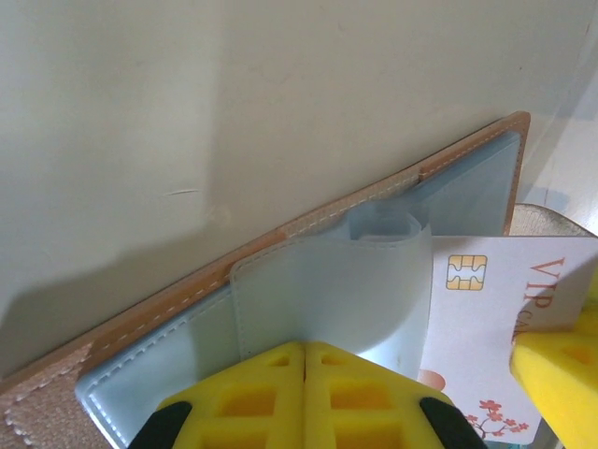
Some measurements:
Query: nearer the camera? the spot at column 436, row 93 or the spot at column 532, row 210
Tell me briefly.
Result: The spot at column 436, row 93, I think.
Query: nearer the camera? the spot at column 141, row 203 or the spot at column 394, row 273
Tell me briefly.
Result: The spot at column 141, row 203, I think.
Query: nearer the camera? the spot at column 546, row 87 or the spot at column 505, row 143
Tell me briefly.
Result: The spot at column 505, row 143, I think.
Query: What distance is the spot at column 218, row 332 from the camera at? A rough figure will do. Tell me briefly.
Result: Around 7 centimeters.
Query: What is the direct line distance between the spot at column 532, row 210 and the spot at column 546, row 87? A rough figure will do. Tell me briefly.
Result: 5 centimeters or so.
